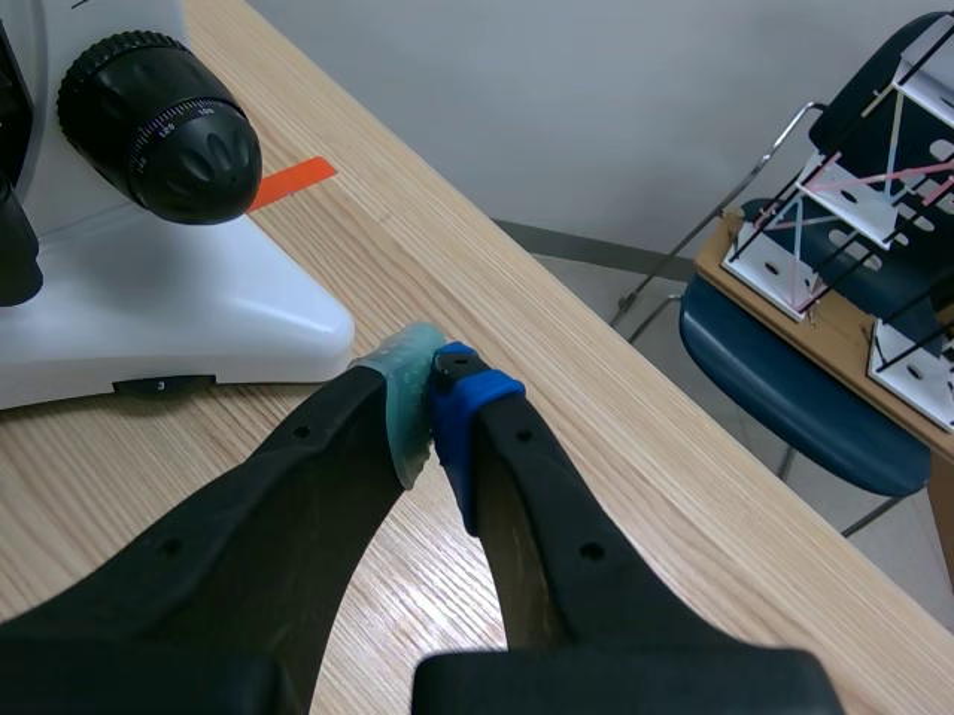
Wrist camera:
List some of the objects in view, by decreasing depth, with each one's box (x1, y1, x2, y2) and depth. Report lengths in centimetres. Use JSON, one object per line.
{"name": "brown wooden board", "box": [696, 217, 954, 460], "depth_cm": 94.0}
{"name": "blue chair", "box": [678, 277, 930, 538], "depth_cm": 87.8}
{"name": "orange tape strip", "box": [249, 158, 337, 213], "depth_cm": 38.4}
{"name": "white microscope", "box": [0, 0, 353, 410], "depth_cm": 25.5}

